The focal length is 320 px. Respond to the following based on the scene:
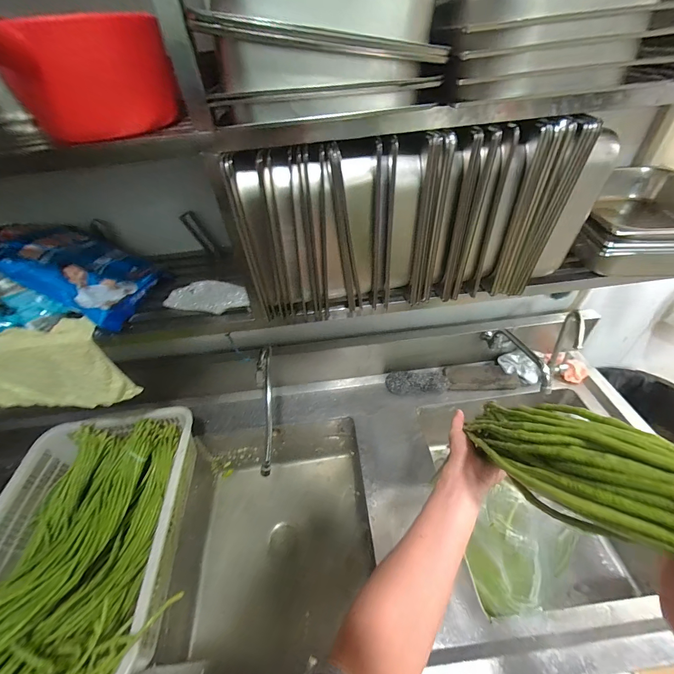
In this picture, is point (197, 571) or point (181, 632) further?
point (197, 571)

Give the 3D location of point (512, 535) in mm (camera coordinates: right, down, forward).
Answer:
(308, 348, 555)

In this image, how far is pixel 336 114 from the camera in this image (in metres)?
0.384

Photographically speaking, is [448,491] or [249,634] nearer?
[448,491]

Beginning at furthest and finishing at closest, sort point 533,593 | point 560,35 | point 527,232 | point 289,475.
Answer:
1. point 289,475
2. point 533,593
3. point 527,232
4. point 560,35

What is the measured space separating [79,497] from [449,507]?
790mm

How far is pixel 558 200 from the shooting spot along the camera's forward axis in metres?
0.439

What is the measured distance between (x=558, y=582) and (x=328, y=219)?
3.394ft

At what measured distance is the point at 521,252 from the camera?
49.5 centimetres

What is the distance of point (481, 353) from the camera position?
1.011 meters

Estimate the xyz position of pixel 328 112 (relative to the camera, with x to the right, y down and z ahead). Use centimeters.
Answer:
(-1.0, -27.0, 38.0)

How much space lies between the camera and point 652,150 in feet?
2.284

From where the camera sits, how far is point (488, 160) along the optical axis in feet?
1.337

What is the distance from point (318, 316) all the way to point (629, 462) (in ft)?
1.439

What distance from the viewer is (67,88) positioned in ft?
1.169

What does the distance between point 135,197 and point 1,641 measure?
82.1cm

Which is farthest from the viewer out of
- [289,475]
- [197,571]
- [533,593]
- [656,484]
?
[289,475]

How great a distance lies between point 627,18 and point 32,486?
4.149ft

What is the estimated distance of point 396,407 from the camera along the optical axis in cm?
94.1

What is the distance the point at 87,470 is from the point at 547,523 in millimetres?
1065

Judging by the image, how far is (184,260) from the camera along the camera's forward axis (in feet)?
2.229

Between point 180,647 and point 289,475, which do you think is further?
point 289,475

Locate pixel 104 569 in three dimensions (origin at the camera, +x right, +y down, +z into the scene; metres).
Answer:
(-0.464, 0.464, 0.633)
